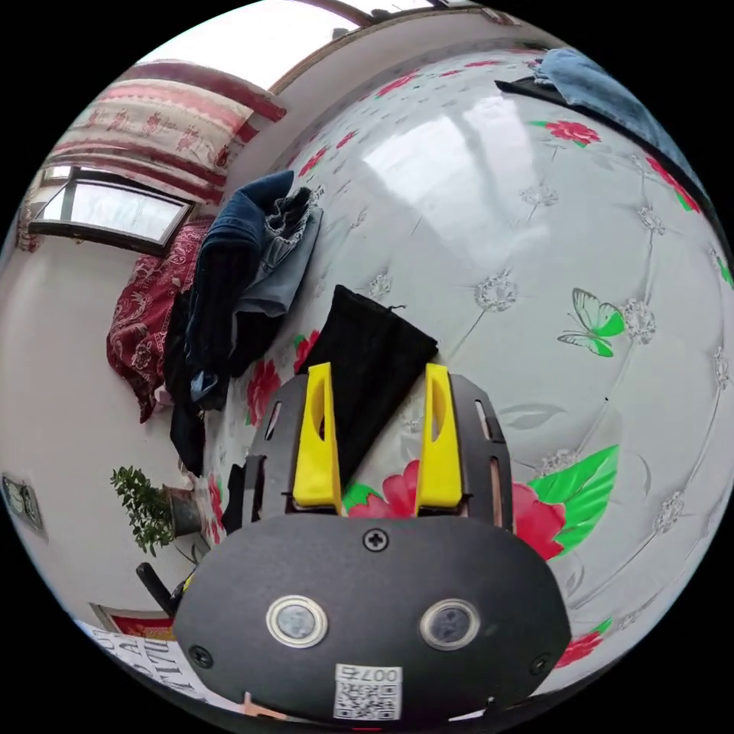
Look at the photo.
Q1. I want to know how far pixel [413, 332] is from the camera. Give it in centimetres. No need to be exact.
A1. The depth is 20 centimetres.

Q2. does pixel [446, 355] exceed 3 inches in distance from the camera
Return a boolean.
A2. True

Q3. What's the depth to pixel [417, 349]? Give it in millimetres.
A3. Estimated at 191 millimetres.

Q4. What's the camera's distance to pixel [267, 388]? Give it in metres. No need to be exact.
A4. Close to 0.39 metres.

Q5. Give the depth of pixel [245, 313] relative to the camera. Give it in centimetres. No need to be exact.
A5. That's 34 centimetres.

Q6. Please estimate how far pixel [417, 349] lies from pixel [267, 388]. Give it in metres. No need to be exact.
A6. Looks like 0.31 metres.

